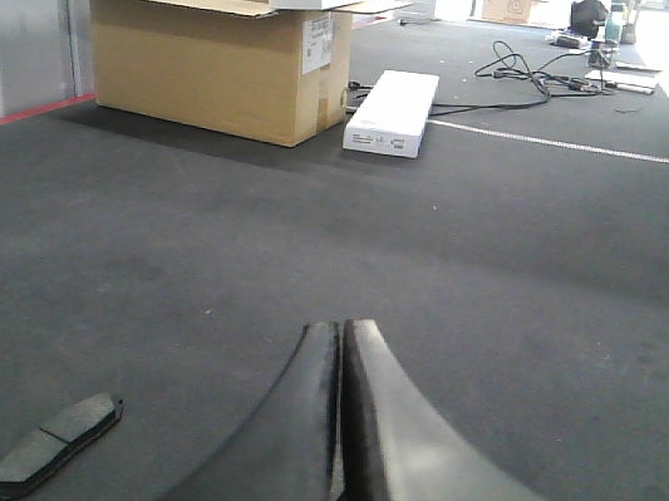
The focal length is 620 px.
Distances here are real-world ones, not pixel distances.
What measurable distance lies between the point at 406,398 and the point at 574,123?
149.9cm

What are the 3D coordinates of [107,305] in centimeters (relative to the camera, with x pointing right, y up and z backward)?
(-23.1, -5.6, -64.2)

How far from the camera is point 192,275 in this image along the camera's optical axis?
70.7 cm

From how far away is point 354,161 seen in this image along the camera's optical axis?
1101 millimetres

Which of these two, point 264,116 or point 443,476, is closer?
point 443,476

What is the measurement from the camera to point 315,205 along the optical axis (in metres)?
0.91

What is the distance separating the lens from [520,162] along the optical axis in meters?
1.16

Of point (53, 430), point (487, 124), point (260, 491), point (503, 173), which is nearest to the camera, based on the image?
point (260, 491)

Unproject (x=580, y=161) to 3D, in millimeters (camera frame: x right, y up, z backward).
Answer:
(475, 173, -1195)

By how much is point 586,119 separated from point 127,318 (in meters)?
1.24

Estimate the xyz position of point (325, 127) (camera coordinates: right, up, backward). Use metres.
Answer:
(-0.018, 0.250, -1.246)

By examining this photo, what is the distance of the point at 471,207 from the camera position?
3.110ft

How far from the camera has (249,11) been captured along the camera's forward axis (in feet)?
3.10

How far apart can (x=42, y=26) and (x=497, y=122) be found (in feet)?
3.26

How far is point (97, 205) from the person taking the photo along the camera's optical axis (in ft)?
2.81

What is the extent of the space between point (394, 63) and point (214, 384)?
5.602ft

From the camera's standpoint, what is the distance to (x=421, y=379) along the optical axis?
0.57m

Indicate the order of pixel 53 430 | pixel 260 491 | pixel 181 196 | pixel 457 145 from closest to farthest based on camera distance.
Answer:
pixel 260 491 → pixel 53 430 → pixel 181 196 → pixel 457 145

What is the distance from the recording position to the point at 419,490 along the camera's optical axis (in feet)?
0.23

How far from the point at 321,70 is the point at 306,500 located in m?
1.15

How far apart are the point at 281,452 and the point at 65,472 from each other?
17.33 inches

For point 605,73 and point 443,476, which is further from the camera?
point 605,73

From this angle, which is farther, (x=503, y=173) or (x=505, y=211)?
(x=503, y=173)
